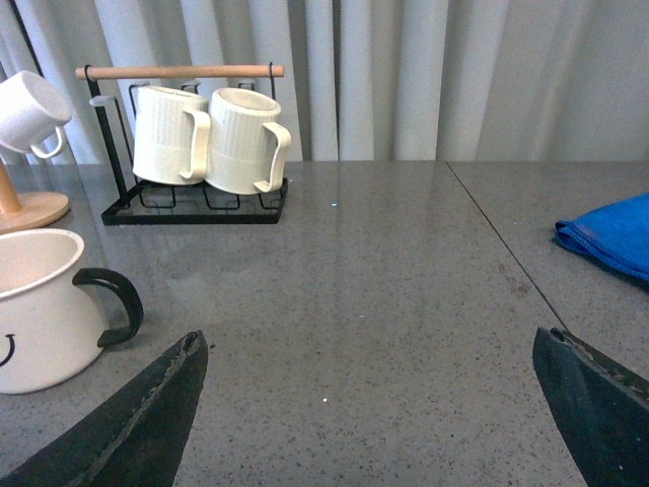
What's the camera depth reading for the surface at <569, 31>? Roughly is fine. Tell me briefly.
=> 65 cm or so.
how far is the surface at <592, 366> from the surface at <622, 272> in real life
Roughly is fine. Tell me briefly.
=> 42 cm or so.
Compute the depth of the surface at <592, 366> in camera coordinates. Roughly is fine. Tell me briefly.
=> 8 cm.
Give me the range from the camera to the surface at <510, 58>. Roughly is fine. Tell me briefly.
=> Roughly 67 cm from the viewpoint.
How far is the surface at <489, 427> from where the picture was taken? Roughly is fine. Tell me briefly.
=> The camera is 26 cm from the surface at <489, 427>.
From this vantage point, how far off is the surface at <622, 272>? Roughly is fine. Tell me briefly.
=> Approximately 41 cm.
